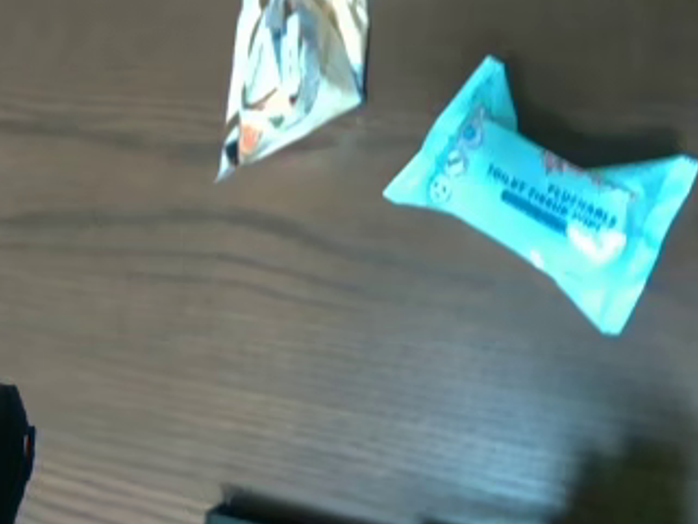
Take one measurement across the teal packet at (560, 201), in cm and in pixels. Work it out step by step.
True size: about 11.7 cm
Endpoints: (429, 135), (660, 251)
Apparent size = sqrt((660 - 429)^2 + (251 - 135)^2) = 258 px
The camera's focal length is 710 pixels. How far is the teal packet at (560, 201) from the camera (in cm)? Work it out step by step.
Distance = focal length * true size / apparent size = 710 * 11.7 / 258 = 32.2 cm
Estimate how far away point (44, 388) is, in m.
0.431
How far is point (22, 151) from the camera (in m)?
0.470
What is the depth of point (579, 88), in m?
0.361
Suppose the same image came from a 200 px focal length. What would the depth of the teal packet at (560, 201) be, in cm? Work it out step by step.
Distance = focal length * true size / apparent size = 200 * 11.7 / 258 = 9.1 cm
